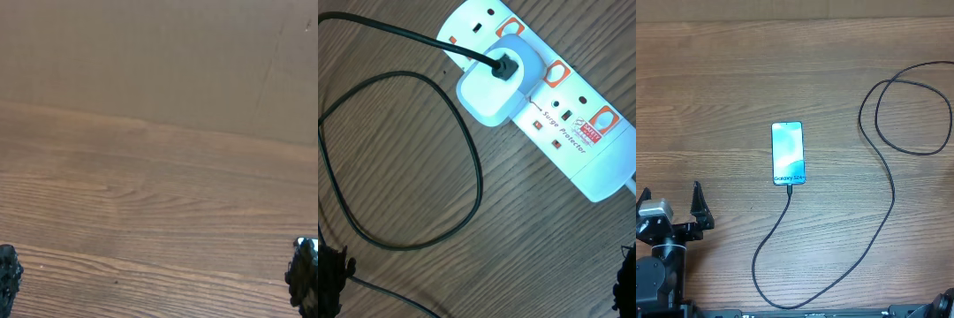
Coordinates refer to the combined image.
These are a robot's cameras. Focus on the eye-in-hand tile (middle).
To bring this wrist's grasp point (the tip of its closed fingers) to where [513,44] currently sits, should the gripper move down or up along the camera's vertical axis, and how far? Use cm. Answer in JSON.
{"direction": "up", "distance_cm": 11.9}

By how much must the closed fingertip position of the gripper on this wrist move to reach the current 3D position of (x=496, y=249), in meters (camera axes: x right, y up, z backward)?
(0.018, -0.059, -0.200)

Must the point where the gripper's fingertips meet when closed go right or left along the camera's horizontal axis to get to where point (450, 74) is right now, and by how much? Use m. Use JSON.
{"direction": "left", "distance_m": 0.030}

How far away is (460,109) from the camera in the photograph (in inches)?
11.43

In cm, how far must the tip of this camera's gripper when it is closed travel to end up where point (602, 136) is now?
17.1

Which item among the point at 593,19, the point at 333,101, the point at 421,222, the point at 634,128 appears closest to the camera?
the point at 634,128

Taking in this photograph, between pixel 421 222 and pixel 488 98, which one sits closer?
pixel 488 98

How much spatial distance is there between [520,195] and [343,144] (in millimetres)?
218

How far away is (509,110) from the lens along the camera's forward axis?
221 millimetres

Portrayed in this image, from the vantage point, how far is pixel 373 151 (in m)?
0.331

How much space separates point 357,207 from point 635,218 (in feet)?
0.987

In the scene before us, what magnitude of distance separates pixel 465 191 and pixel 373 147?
0.398 ft

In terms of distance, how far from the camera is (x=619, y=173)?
0.731ft

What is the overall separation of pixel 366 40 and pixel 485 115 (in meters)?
0.184

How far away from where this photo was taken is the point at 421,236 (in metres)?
0.323

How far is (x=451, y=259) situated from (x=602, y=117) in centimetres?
21.1

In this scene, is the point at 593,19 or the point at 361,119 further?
the point at 361,119

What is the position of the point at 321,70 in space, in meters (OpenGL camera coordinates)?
(-0.184, 0.105, -0.342)

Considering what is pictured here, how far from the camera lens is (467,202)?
0.983ft

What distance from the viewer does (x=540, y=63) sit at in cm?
21.3

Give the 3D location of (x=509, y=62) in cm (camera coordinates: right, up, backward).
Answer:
(2.3, 7.0, -20.6)

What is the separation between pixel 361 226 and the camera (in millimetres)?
349

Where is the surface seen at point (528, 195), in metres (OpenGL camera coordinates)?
(0.050, -0.036, -0.278)

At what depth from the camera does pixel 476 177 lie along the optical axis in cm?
29.3

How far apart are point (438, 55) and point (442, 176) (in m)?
0.124

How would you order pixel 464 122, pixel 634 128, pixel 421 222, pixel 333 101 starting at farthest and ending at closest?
pixel 333 101 → pixel 421 222 → pixel 464 122 → pixel 634 128
